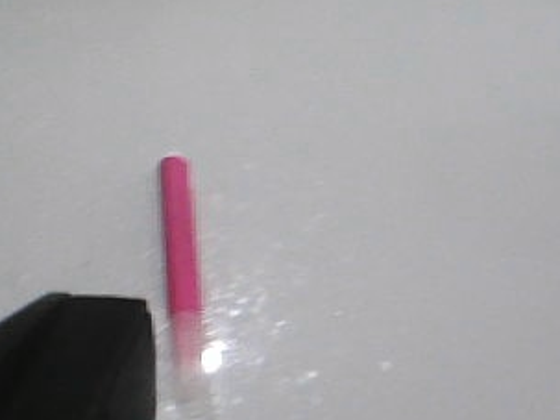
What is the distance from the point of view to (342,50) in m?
0.53

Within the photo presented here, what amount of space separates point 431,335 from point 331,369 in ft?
0.15

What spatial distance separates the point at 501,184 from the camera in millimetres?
451

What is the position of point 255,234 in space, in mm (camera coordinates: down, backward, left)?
(12, -449, 11)

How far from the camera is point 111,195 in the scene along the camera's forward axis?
0.47 meters

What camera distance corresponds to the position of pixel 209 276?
1.432 ft

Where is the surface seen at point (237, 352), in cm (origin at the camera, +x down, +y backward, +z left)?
(6.2, -40.9, 1.8)

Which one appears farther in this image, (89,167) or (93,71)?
(93,71)

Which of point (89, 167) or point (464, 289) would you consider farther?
point (89, 167)

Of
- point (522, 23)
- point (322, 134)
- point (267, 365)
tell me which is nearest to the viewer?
point (267, 365)

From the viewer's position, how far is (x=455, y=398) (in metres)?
0.38

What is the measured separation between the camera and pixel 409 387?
388 mm

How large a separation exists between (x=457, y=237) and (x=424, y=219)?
2.0cm

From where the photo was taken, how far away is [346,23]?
0.54 metres

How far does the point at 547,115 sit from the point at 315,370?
0.636ft

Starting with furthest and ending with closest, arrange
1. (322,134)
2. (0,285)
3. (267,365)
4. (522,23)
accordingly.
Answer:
(522,23) → (322,134) → (0,285) → (267,365)

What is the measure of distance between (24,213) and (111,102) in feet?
0.27

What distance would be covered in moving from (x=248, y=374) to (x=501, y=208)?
148 millimetres

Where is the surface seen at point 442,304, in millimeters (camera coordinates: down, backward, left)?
(43, -412, -74)

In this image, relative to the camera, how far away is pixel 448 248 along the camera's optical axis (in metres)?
0.43

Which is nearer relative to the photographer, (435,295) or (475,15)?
(435,295)

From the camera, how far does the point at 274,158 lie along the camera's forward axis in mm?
479

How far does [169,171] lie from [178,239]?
1.63 inches
